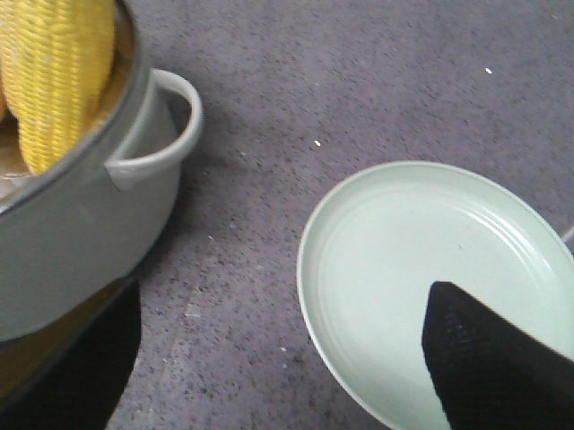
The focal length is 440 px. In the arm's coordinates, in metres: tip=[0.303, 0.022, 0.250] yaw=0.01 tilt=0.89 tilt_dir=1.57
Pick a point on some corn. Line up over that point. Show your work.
Corn: pixel (56, 42)
Where the gripper would land: (280, 397)
Offset right in the image ≈ -0.114 m
Offset up in the image ≈ 0.141 m
Image right, in the arm's axes = (cos(yaw), sin(yaw)) = (cos(0.01), sin(0.01)) = (1.000, 0.010)
Image up, in the arm's axes = (-sin(yaw), cos(yaw)) = (-0.010, 1.000)
Move = offset right · image right + offset up · image up = -0.114 · (1.000, 0.010) + 0.141 · (-0.010, 1.000) = (-0.115, 0.140) m
Goal = tip + move = (0.303, 0.022) + (-0.115, 0.140) = (0.188, 0.162) m
Length of the move = √((-0.115)² + 0.140²) = 0.181 m
Lined up before moving (within 0.02 m)? 0.181 ≥ 0.02, so no
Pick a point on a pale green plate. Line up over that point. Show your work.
Pale green plate: pixel (405, 226)
Where the gripper would land: (280, 397)
Offset right in the image ≈ 0.093 m
Offset up in the image ≈ 0.121 m
Image right, in the arm's axes = (cos(yaw), sin(yaw)) = (cos(0.01), sin(0.01)) = (1.000, 0.010)
Image up, in the arm's axes = (-sin(yaw), cos(yaw)) = (-0.010, 1.000)
Move = offset right · image right + offset up · image up = 0.093 · (1.000, 0.010) + 0.121 · (-0.010, 1.000) = (0.092, 0.122) m
Goal = tip + move = (0.303, 0.022) + (0.092, 0.122) = (0.395, 0.144) m
Length of the move = √(0.092² + 0.122²) = 0.153 m
Lined up before moving (within 0.02 m)? 0.153 ≥ 0.02, so no
